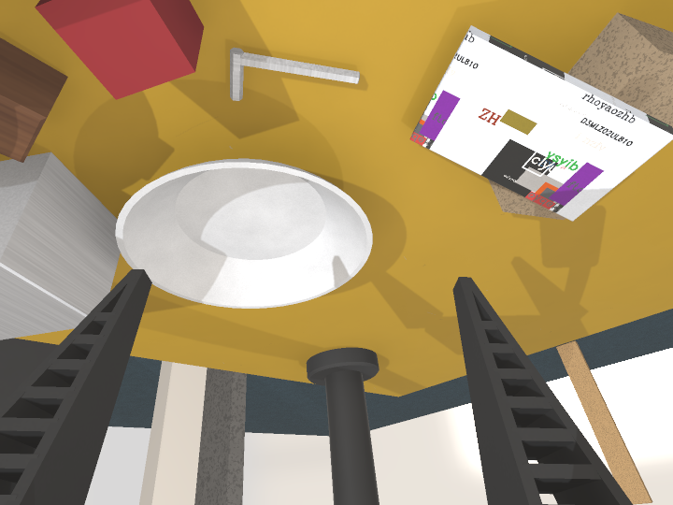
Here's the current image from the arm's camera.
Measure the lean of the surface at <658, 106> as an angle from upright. 90°
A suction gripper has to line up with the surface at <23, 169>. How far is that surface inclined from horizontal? 90°
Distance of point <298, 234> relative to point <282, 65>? 11.5 cm
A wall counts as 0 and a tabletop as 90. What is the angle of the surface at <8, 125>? 90°
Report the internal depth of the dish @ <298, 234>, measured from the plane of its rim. 2.6 cm
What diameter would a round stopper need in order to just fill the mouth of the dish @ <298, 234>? 13.3 cm
